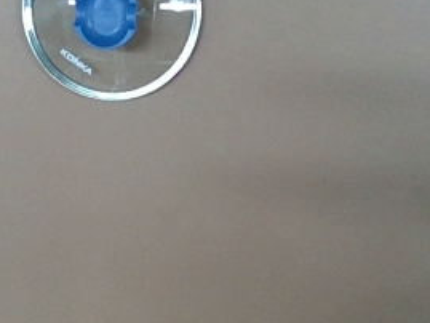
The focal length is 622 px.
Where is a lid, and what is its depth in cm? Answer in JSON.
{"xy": [112, 10], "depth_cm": 54.0}
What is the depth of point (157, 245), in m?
0.66
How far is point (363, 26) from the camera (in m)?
0.60
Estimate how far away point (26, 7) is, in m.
0.60
